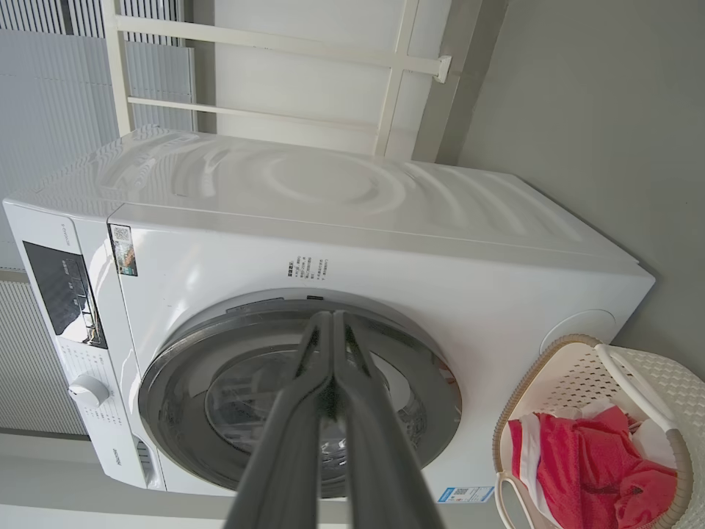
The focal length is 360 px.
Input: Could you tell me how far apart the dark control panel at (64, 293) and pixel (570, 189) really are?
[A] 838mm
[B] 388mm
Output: [A]
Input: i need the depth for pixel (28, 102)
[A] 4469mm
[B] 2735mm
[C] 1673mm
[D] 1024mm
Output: [D]
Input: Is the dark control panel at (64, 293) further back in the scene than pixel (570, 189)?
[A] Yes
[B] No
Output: [B]
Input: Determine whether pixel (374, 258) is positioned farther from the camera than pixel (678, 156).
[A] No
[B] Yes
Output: [A]
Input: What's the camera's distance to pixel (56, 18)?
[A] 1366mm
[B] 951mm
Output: [B]
